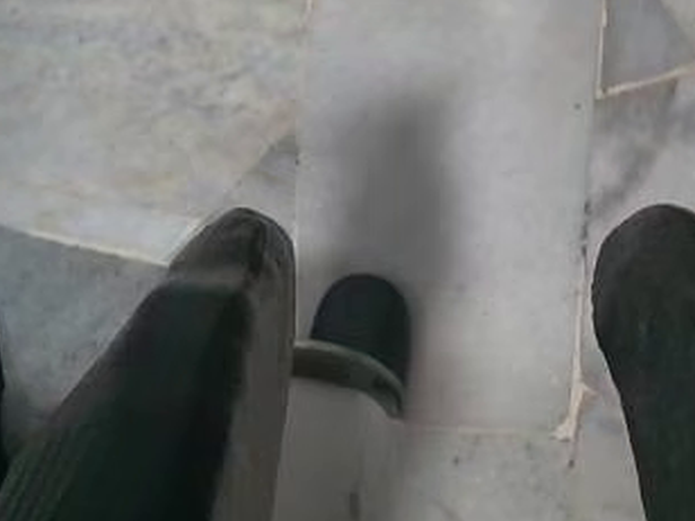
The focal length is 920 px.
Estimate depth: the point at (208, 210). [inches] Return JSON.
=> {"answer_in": 26.2}
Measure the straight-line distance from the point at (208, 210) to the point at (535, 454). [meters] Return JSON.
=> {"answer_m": 0.289}
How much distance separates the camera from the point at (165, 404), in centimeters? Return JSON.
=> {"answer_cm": 6.5}
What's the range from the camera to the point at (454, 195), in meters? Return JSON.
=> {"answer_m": 0.655}
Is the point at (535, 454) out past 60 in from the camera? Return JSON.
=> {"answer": false}
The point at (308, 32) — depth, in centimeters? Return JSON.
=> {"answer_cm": 66.0}
